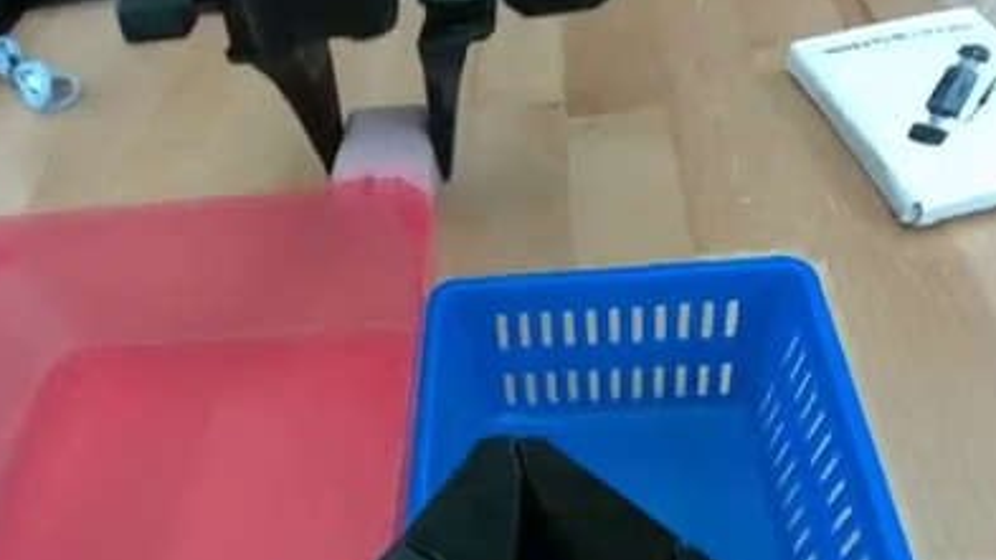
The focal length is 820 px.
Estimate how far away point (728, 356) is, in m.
0.263
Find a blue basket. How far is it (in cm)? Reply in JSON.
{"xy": [667, 366], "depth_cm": 27.0}
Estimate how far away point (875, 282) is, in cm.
30.4
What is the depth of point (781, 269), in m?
0.241
